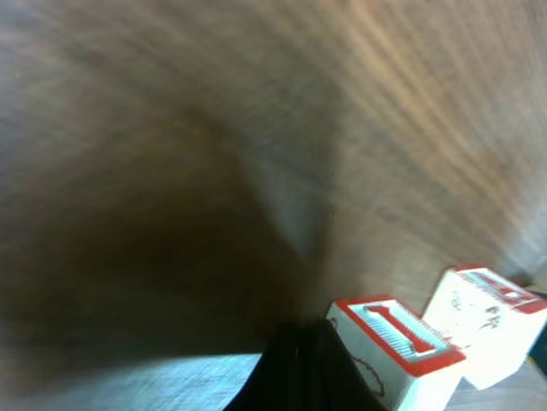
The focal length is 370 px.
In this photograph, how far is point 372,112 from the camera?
79 mm

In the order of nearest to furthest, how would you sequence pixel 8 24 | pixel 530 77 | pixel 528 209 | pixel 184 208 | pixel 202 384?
pixel 8 24
pixel 184 208
pixel 202 384
pixel 530 77
pixel 528 209

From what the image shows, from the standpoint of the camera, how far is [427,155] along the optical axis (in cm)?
9.6

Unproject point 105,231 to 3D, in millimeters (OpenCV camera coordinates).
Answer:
(-26, 4, 61)

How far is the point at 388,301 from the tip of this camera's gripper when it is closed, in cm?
2.9

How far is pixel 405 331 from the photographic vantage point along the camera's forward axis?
0.309 feet

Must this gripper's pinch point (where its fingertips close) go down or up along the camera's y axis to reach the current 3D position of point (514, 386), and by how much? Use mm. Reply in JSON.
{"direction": "down", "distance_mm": 107}

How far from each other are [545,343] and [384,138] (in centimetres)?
11.1

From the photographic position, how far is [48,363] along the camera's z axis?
0.07m

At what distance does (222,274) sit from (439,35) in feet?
0.23

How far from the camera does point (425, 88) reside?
0.279 feet

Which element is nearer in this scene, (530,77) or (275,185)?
(275,185)

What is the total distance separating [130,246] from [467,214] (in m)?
0.11

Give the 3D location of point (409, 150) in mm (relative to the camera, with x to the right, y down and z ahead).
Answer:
(35, -14, 91)

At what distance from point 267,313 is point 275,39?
0.06 metres

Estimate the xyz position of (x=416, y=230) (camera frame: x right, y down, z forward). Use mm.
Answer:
(43, 7, 108)

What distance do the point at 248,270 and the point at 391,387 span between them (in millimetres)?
42

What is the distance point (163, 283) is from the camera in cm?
7.0

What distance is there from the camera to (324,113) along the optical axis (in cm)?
7.3

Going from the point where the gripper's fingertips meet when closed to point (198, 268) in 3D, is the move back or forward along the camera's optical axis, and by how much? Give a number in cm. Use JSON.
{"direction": "back", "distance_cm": 2.2}

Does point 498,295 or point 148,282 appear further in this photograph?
point 498,295

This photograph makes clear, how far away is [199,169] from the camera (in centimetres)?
6.5

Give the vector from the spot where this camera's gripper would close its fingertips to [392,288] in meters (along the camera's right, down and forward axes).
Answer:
(0.029, -0.008, 0.019)

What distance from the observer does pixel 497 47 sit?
9.3 centimetres

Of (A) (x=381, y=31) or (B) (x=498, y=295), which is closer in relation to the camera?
(A) (x=381, y=31)

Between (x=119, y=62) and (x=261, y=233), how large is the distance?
40 millimetres

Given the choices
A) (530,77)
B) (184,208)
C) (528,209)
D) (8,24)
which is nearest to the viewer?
(8,24)
